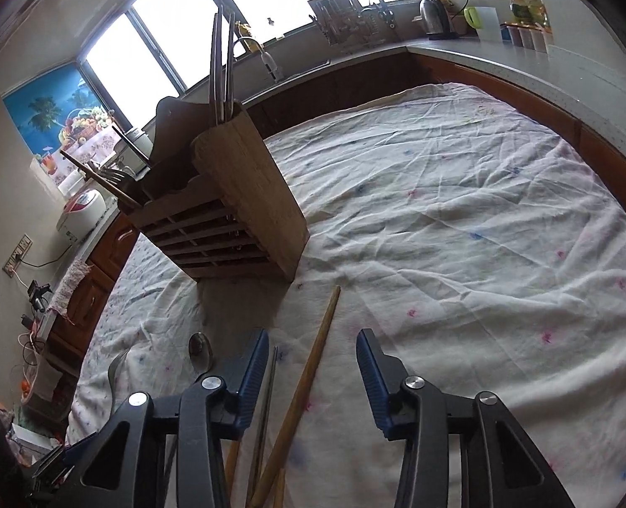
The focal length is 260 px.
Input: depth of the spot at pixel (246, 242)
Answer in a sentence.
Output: The spot at pixel (246, 242) lies at roughly 0.194m from the camera.
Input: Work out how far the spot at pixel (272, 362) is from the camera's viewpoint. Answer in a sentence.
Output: The estimated depth of the spot at pixel (272, 362) from the camera is 0.174m.
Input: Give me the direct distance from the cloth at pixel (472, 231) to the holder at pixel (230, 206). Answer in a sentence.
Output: The distance from the cloth at pixel (472, 231) to the holder at pixel (230, 206) is 0.179m.
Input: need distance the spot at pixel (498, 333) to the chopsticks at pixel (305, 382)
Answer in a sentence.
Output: Taking depth into account, the spot at pixel (498, 333) and the chopsticks at pixel (305, 382) are 0.127m apart.
